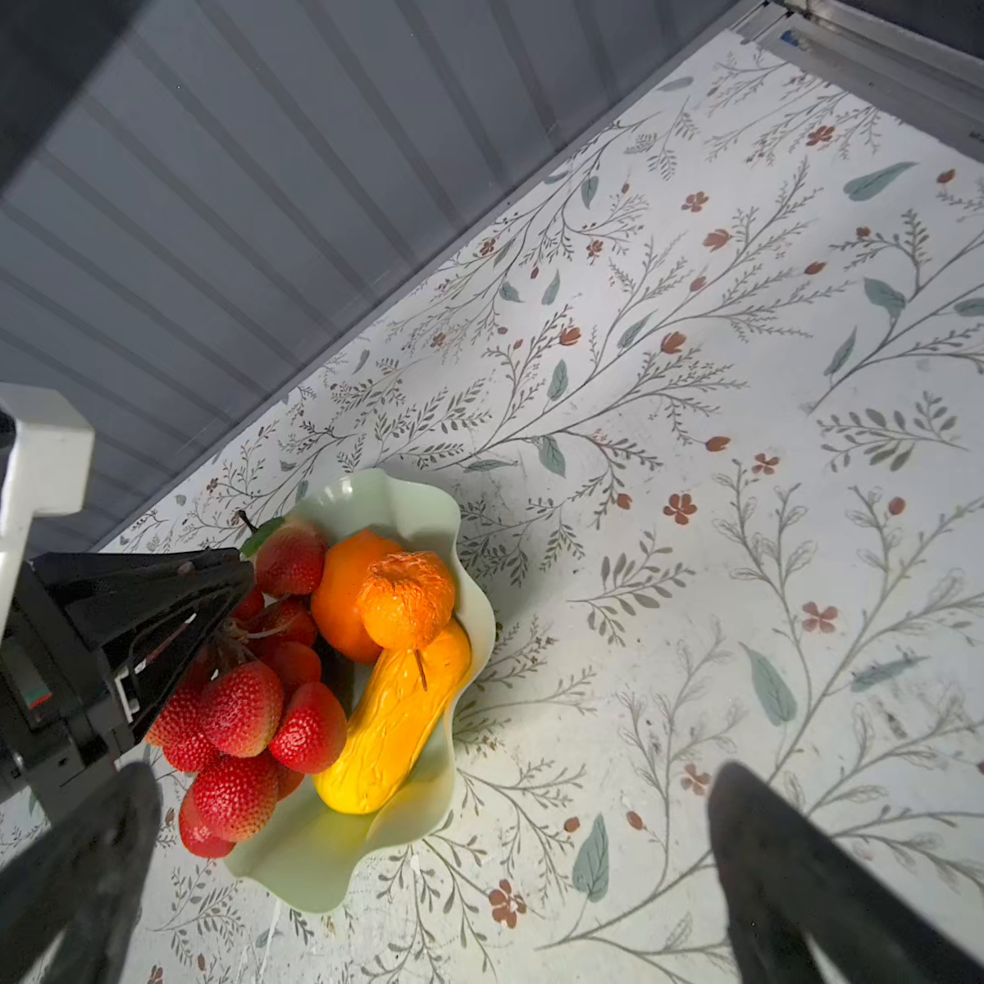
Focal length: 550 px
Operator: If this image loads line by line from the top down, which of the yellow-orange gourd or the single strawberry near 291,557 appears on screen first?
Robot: the single strawberry
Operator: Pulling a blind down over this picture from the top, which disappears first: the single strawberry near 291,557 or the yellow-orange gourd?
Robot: the single strawberry
